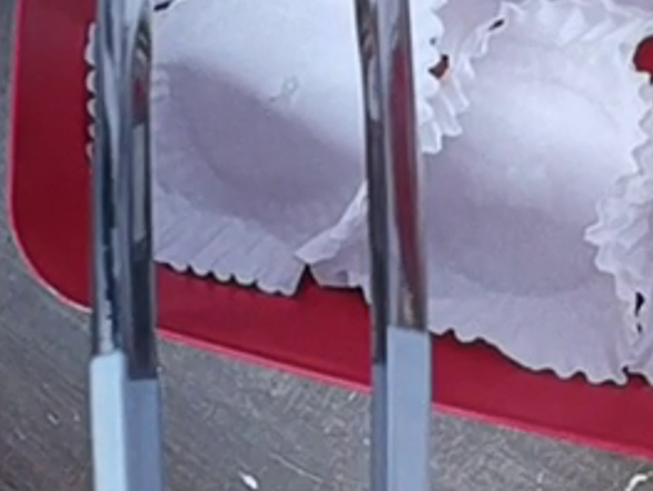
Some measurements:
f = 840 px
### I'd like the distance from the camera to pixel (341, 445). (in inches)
8.4 in

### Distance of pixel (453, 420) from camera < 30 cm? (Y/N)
Y

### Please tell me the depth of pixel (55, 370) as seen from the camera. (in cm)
23.5 cm

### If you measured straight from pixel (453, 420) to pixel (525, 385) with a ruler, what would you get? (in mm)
56 mm

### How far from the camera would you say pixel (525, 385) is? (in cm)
15.0 cm

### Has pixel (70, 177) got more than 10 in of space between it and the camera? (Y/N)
N

